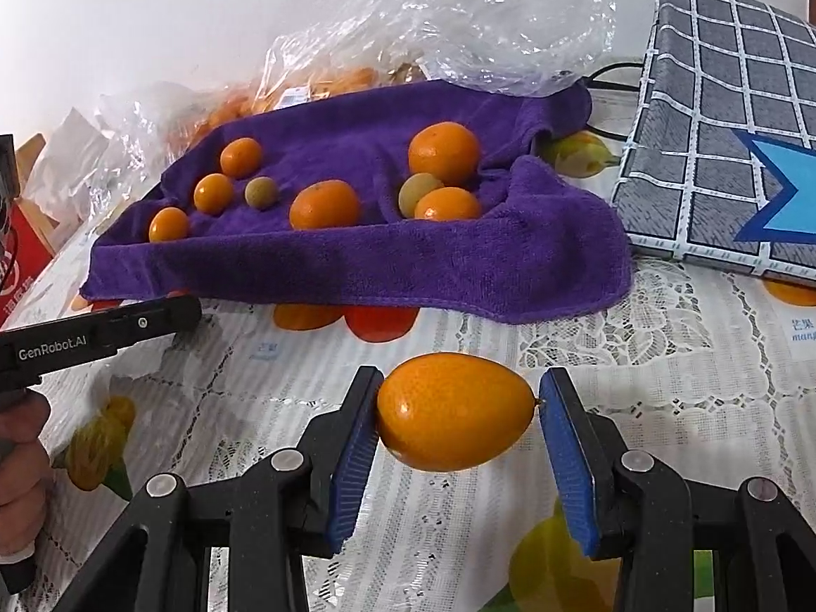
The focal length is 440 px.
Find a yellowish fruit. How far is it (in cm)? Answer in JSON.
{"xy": [447, 412], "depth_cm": 9.6}
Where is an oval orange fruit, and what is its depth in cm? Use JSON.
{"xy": [447, 152], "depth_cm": 24.0}
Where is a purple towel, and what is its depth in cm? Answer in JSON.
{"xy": [545, 250], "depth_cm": 16.7}
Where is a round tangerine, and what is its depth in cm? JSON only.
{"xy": [213, 193], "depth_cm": 29.3}
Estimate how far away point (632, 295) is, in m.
0.177
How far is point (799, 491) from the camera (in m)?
0.096
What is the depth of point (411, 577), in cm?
10.8
